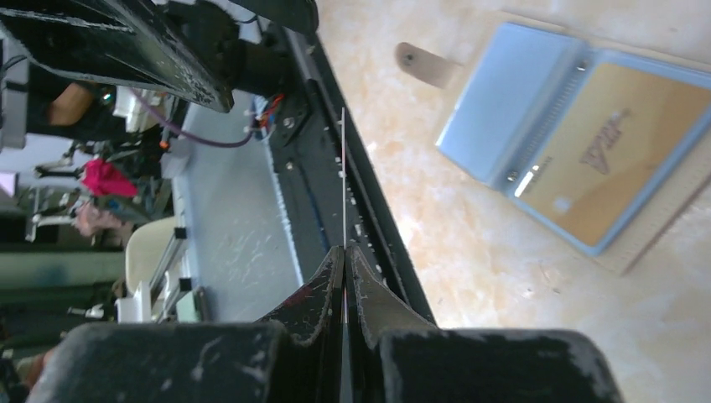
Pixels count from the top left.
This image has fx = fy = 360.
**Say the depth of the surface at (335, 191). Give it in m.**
0.384 meters

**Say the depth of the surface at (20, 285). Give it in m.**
4.826 meters

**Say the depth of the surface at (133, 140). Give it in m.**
1.492 meters

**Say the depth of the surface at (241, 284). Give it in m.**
0.545 meters

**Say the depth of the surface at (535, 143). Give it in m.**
0.219 meters

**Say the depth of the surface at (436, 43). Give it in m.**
0.291 meters

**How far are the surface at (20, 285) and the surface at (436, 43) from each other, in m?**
6.560 meters

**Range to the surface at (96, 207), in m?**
2.918 meters

